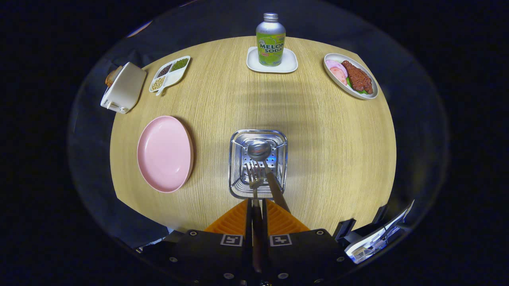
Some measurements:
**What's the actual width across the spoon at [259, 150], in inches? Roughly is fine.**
2 in.

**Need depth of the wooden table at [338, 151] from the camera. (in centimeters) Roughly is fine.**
25 cm.

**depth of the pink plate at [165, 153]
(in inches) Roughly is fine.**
11 in.

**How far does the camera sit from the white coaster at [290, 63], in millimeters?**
271 mm.

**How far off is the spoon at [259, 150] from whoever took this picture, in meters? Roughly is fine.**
0.26 m.

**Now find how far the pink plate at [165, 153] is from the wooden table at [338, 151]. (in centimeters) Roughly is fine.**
42 cm.

